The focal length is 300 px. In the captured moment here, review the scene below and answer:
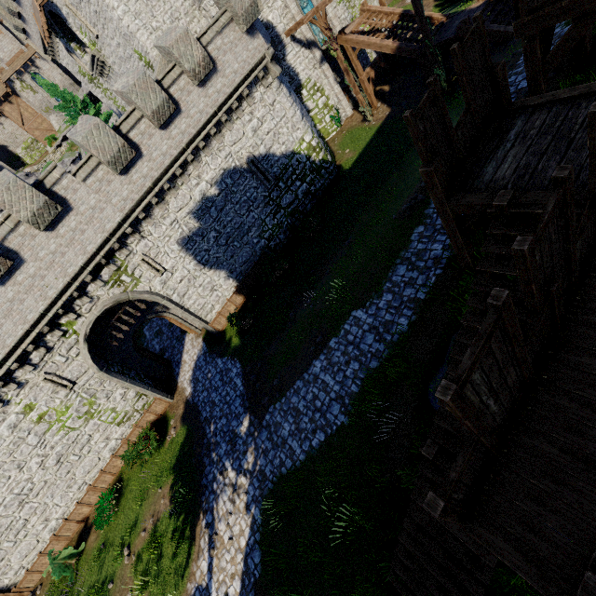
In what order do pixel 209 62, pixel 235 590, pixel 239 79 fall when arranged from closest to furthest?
pixel 235 590
pixel 209 62
pixel 239 79

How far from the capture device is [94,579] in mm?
14320

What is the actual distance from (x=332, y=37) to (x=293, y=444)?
79.5 ft

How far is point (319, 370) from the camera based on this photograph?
1205 cm

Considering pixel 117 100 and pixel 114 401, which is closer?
pixel 114 401

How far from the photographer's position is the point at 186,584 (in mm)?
11258

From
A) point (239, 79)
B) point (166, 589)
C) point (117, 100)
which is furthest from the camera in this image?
point (117, 100)

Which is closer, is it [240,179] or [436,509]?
[436,509]

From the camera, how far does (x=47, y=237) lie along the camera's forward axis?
13125 mm

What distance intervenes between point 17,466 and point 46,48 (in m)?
37.8

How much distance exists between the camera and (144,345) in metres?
25.1

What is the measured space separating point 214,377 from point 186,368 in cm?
355

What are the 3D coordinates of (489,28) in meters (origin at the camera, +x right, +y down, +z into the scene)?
(10.10, -14.23, 15.73)

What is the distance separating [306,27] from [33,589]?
3927 centimetres

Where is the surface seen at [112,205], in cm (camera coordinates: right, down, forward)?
(-886, -442, 1422)

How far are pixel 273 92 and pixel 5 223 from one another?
596 inches

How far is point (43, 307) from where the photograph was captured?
13.6 metres

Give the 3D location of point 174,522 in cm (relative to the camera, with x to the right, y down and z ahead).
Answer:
(-548, 999, 1323)

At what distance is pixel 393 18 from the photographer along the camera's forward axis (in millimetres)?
20453

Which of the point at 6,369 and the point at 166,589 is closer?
the point at 166,589

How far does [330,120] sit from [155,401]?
83.3 feet

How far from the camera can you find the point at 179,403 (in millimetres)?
18078

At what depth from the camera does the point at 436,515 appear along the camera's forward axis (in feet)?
10.0
